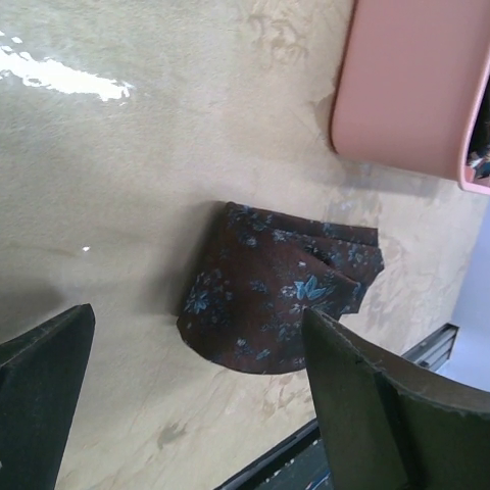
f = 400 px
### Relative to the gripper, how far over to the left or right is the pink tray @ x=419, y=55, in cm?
Right by 11.7 cm.

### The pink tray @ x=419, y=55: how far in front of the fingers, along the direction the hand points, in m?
0.137 m.

